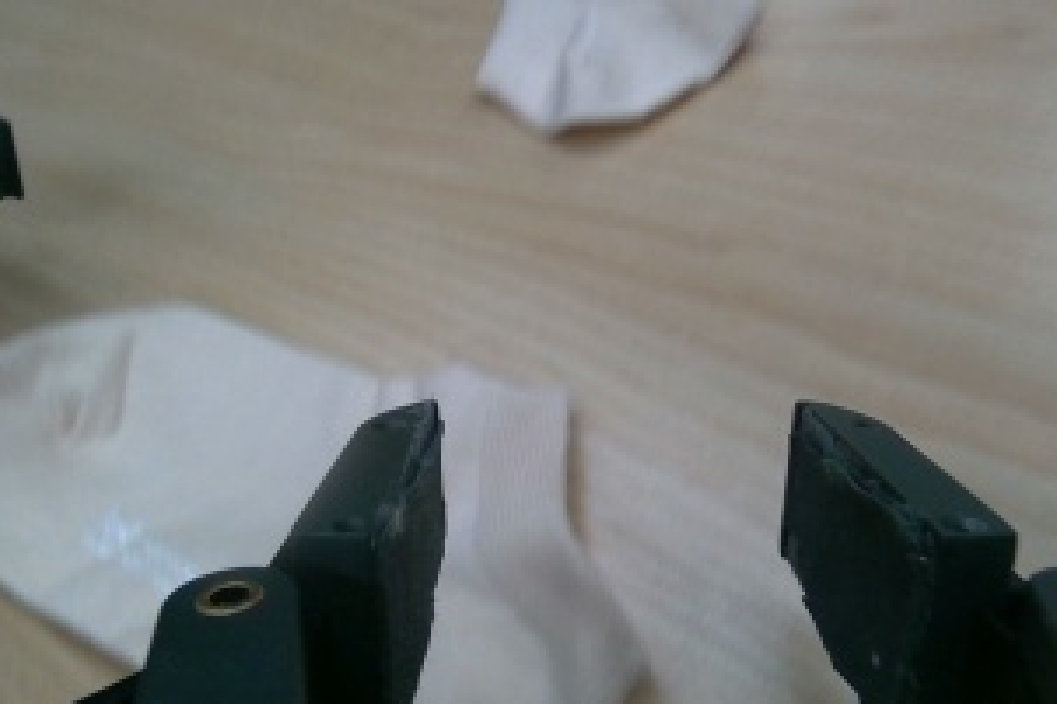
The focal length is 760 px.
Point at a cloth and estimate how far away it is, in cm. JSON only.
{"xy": [596, 61], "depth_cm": 21.4}
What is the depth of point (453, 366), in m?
0.180
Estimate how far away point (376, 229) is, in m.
0.215
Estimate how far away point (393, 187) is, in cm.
22.3
